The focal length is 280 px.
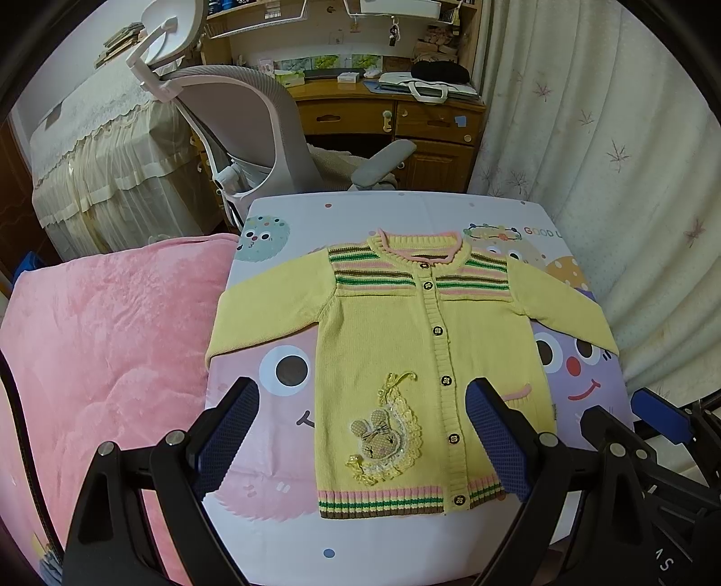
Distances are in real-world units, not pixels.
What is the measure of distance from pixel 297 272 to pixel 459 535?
429 mm

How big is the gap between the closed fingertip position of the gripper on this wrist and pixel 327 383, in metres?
0.21

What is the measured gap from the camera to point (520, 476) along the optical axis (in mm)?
60

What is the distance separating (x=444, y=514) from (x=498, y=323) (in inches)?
10.65

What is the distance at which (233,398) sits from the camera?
91 mm

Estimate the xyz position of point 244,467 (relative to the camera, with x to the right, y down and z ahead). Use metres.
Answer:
(-0.138, 0.194, 0.274)

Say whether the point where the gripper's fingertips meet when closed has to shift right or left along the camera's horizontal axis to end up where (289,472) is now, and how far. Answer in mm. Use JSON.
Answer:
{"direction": "left", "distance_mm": 81}

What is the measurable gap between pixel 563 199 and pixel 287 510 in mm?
885

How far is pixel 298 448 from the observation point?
290mm

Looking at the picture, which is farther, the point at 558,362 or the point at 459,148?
the point at 459,148

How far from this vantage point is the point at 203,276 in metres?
0.57

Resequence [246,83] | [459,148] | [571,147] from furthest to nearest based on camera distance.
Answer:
[459,148] → [571,147] → [246,83]

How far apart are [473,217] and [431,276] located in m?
0.20

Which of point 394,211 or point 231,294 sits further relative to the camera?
point 394,211

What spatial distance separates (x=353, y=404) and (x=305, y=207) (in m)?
0.38

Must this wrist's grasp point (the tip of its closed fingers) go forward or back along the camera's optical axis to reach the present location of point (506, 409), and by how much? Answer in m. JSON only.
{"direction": "back", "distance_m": 0.045}

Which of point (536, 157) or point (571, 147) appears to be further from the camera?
point (536, 157)

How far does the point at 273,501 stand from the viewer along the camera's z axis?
0.831 feet

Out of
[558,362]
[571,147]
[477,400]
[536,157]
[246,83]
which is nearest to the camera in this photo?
[477,400]

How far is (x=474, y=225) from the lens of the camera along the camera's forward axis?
49.0 cm

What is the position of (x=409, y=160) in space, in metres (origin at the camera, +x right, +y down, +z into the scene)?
(0.207, -0.598, 1.013)

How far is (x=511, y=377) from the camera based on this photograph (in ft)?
1.07

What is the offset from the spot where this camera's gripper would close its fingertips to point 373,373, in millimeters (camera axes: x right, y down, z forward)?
(18, 47, 204)

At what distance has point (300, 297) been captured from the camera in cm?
39.0

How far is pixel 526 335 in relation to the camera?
356mm

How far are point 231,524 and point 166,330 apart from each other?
43.9 cm

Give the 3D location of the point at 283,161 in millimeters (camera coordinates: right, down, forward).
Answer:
(-149, -285, 480)
